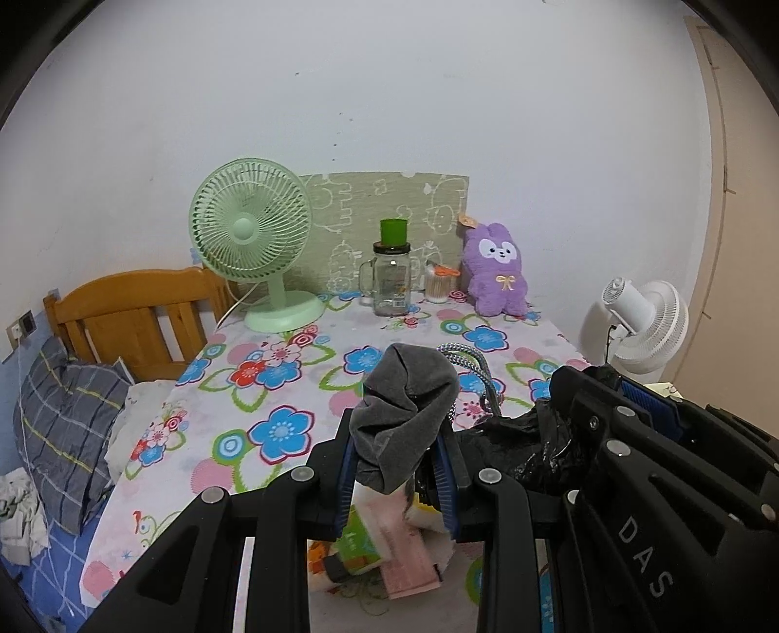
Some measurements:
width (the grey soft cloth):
2.9 centimeters
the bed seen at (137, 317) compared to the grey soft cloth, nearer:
The grey soft cloth
